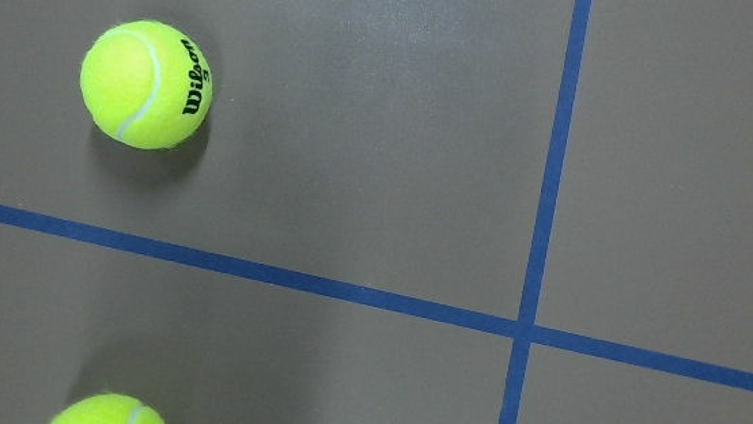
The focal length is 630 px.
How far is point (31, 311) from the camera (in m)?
0.360
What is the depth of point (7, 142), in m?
0.374
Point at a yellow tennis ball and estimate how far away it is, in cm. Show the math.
Position in the image: (144, 75)
Edge pixels: (80, 84), (211, 84)
Apparent span = 211 − 80 = 131 px
Physical span ≈ 6.6 cm
Depth = focal length × physical span / apparent span = 630 × 6.6 / 131 = 31.7 cm
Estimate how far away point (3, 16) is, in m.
0.385
